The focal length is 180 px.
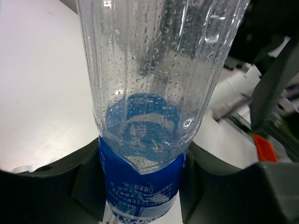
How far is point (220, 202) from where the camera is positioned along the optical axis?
57mm

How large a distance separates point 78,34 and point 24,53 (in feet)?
0.74

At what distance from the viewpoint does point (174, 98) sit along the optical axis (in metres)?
0.08

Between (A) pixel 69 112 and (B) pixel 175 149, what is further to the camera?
(A) pixel 69 112

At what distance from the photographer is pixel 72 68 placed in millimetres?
567

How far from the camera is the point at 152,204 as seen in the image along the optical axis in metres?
0.10

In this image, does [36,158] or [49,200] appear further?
[36,158]

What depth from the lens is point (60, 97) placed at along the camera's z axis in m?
0.49

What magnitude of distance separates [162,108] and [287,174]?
55 millimetres

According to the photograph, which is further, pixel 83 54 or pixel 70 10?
pixel 70 10

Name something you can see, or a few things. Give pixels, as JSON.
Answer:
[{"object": "orange bottle", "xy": [264, 148]}]

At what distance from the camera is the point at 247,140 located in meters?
1.02

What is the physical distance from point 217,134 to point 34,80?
2.479 feet

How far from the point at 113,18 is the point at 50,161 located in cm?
42.0

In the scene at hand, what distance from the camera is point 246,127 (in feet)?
3.65

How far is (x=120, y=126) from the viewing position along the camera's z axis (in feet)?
0.29

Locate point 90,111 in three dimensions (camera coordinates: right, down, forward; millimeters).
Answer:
(-173, -9, 526)

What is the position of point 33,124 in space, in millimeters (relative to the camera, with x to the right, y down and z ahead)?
(-273, 23, 420)
